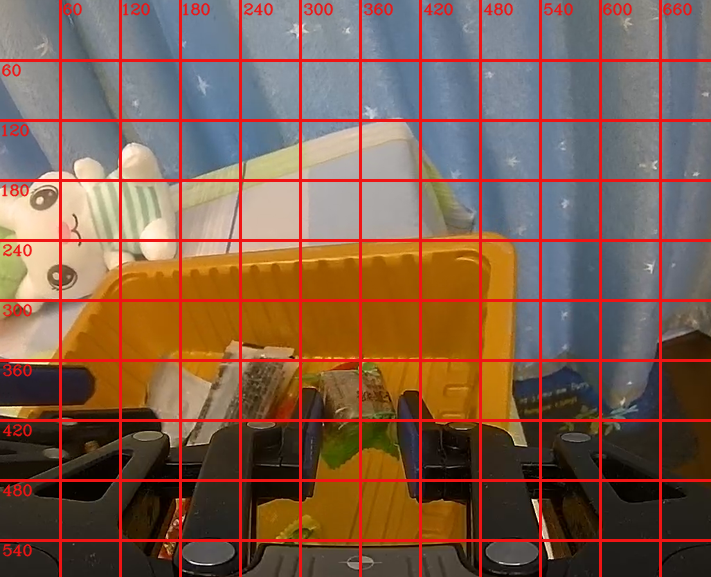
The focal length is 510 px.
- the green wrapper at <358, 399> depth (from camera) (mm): 142
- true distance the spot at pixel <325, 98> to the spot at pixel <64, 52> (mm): 324
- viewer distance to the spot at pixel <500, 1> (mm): 550
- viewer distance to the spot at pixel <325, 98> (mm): 569
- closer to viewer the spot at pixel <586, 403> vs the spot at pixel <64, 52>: spot at pixel <64, 52>
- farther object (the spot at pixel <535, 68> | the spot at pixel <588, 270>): spot at pixel <588, 270>
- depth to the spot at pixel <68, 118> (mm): 535
